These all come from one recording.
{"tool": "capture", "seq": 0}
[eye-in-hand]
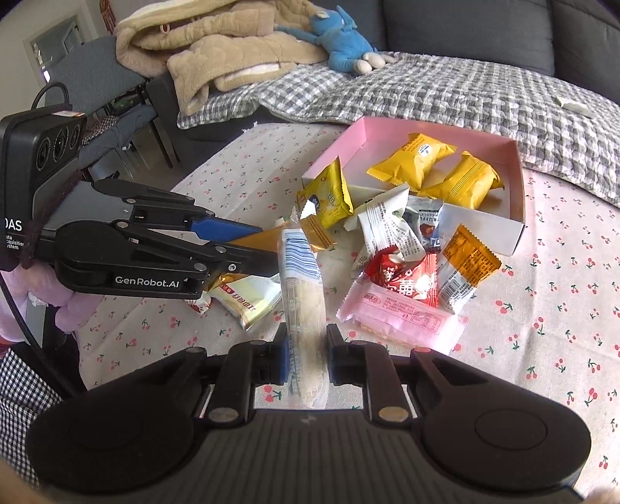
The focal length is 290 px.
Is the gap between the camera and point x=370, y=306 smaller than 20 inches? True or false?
true
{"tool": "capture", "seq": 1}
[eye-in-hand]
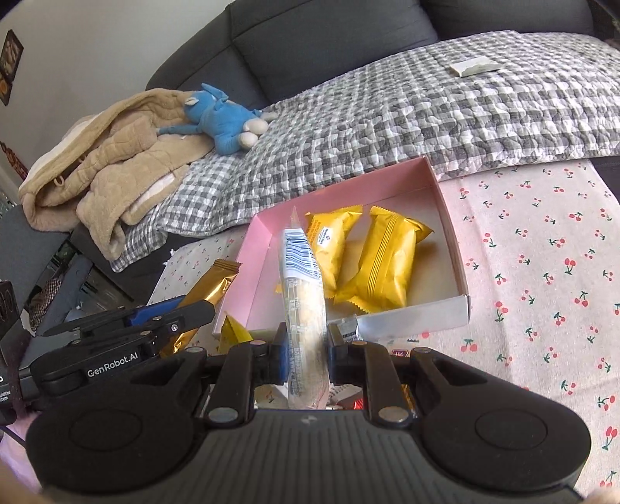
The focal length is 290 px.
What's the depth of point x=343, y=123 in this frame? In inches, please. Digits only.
16.6
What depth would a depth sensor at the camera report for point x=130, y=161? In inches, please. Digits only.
29.6
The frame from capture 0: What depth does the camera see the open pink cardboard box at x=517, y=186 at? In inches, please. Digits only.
10.5
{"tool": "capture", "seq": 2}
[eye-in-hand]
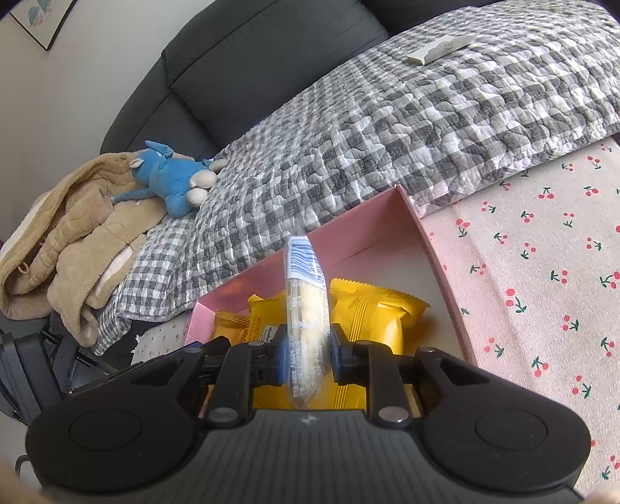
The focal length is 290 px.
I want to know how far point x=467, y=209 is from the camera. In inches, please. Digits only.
8.4
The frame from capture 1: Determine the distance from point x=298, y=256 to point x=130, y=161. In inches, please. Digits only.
35.0
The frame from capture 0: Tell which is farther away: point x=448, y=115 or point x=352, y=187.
point x=448, y=115
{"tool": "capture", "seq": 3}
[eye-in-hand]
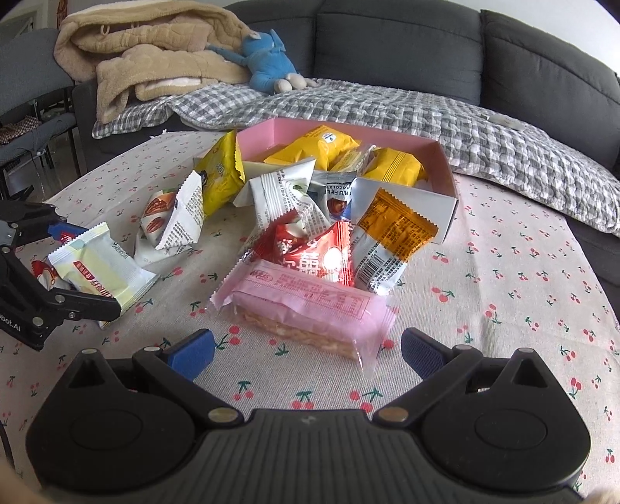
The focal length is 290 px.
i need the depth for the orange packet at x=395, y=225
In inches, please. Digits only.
7.0
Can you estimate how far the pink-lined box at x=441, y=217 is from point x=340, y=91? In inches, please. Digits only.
23.3
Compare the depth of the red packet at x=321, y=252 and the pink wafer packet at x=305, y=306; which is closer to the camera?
pink wafer packet
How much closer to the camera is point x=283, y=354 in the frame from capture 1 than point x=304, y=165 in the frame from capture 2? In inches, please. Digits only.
8.0
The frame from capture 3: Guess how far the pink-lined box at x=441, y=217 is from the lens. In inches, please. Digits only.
8.7
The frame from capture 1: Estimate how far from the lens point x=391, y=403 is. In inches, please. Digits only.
2.4
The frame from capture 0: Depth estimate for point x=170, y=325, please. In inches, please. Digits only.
11.6
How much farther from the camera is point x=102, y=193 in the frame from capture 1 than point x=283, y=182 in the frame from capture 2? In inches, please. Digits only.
14.2
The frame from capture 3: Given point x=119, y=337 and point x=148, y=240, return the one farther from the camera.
point x=148, y=240
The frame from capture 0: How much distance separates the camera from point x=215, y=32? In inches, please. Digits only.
27.5
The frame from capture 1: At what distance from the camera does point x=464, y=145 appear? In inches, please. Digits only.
11.5
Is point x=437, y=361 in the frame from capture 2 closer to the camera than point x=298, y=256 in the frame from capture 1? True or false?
true
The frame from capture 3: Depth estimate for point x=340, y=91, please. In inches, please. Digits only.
25.6
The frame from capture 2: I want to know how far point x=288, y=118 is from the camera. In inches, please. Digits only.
20.5
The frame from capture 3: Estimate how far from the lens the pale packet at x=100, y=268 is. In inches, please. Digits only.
7.0
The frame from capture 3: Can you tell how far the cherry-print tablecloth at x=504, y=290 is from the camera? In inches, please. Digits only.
7.6
